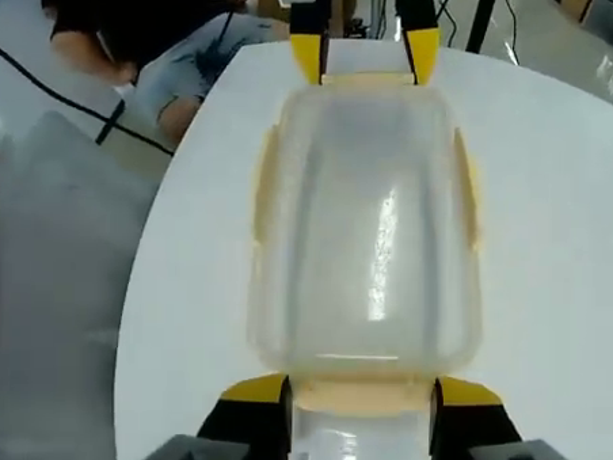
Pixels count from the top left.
[INFO] the spot at 418,6 depth from viewpoint (centimetres): 12.5
[INFO] the spot at 491,217 depth from viewpoint (centimetres): 21.0
[INFO] the spot at 151,120 depth from viewpoint (centimetres): 73.3
[INFO] the spot at 139,274 depth from viewpoint (centimetres): 24.8
